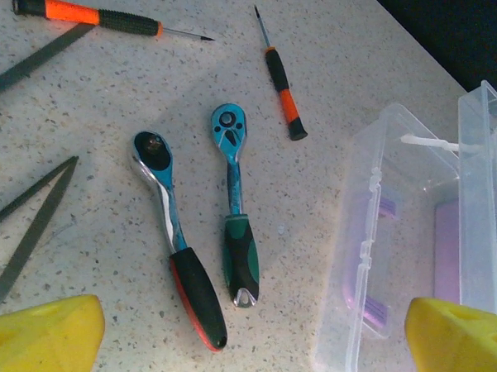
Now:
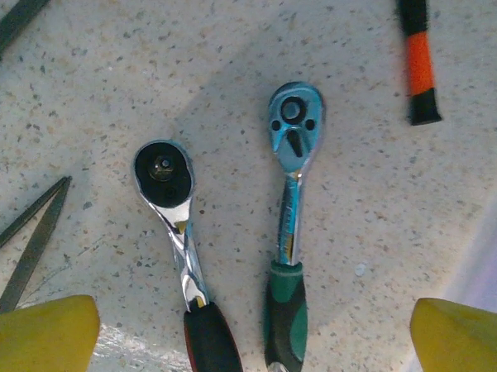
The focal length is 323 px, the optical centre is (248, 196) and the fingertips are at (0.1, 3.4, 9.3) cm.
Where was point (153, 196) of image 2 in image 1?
[148, 162]
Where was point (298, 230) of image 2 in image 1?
[241, 190]
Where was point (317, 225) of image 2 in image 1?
[248, 198]
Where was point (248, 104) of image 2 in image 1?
[196, 120]
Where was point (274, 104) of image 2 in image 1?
[215, 116]
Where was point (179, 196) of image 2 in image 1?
[164, 165]
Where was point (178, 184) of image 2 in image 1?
[162, 158]
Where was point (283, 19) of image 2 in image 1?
[210, 76]
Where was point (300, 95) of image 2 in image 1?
[231, 110]
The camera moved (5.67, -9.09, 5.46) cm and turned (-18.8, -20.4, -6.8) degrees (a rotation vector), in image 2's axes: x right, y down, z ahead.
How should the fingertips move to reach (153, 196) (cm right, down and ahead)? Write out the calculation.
In image 1: (148, 162)
Lens distortion: small
Without the rotation = (148, 162) rotated by (18.8, 20.4, 6.8) degrees = (275, 44)
Disparity in y = 44 - 196 = -152 px
Pixels from centre = 44 - 196 = -152 px
Depth = (focal length × move down - pixels from centre × move ahead) / disparity = (323 × (-9.09) - (-152) × 5.46) / (-152) = (-2936.07 - (-829.92)) / (-152) = -2106.15 / (-152) = 13.9 cm
Right of the camera = (x - centre x) × depth / focal length = (153 - 248) × 13.9 / 323 = -4.1 cm
Down from the camera = (y - centre y) × depth / focal length = (196 - 196) × 13.9 / 323 = 0.0 cm
Offset = (right, down, depth) - fingertips = (-4.1, 0.0, 13.9) - (0.1, 3.4, 9.3) = (-4.2, -3.4, 4.6) cm
Between the fingers? no
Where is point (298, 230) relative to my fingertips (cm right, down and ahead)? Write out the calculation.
In image 1: (241, 190)
Lens distortion: small
Without the rotation = (241, 190) rotated by (18.8, 20.4, 6.8) degrees = (372, 81)
Disparity in y = 81 - 230 = -149 px
Pixels from centre = 81 - 196 = -115 px
Depth = (focal length × move down - pixels from centre × move ahead) / disparity = (323 × (-9.09) - (-115) × 5.46) / (-149) = (-2936.07 - (-627.9)) / (-149) = -2308.17 / (-149) = 15.5 cm
Right of the camera = (x - centre x) × depth / focal length = (298 - 248) × 15.5 / 323 = 2.4 cm
Down from the camera = (y - centre y) × depth / focal length = (230 - 196) × 15.5 / 323 = 1.6 cm
Offset = (right, down, depth) - fingertips = (2.4, 1.6, 15.5) - (0.1, 3.4, 9.3) = (2.3, -1.8, 6.2) cm
Between the fingers? no
